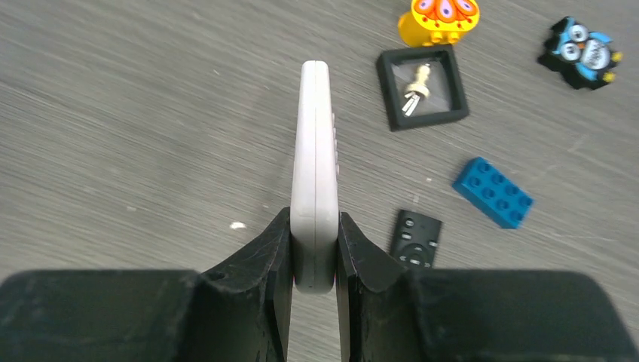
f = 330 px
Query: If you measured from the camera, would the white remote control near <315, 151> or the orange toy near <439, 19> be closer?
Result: The white remote control is in front.
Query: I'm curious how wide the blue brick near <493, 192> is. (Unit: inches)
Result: roughly 1.4 in
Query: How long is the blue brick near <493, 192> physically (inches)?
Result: 2.6 in, roughly.
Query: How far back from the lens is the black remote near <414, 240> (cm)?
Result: Roughly 27.0 cm.
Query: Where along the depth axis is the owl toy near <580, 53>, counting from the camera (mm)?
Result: 314 mm, roughly.
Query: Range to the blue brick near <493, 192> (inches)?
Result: Its depth is about 10.9 in.
